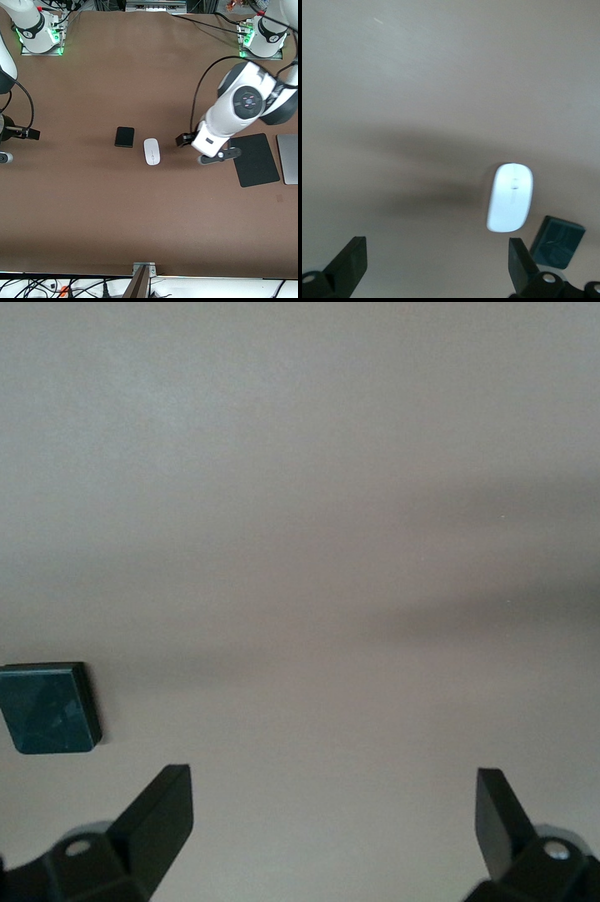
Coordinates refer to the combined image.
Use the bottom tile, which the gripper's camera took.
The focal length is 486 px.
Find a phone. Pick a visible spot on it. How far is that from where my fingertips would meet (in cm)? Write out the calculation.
Where the fingertips would meet: at (338, 780), depth: about 16.4 cm
Phone: at (47, 705), depth: about 41.5 cm
Forward = object depth - fingertip depth = 41.5 - 16.4 = 25.1 cm
Right of the fingertips: about -27.0 cm
Down from the fingertips: about 2.8 cm
Total distance = sqrt(forward^2 + right^2 + down^2) = sqrt(25.1^2 + (-27.0)^2 + 2.8^2) = 37.0 cm
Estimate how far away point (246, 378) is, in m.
0.34
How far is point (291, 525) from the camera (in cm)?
37.6
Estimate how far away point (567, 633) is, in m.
0.40
